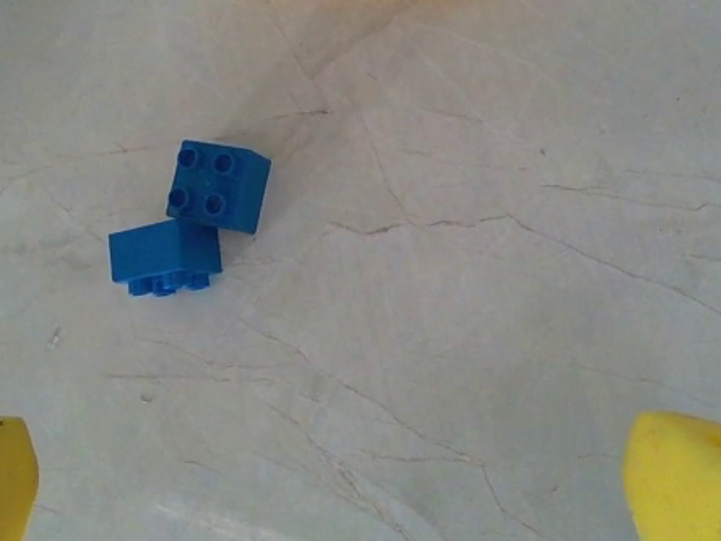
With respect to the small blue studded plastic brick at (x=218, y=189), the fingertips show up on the right side of the frame.
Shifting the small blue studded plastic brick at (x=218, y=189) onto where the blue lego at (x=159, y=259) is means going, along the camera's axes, 0.8 in left, 1.0 in down and 0.4 in back.
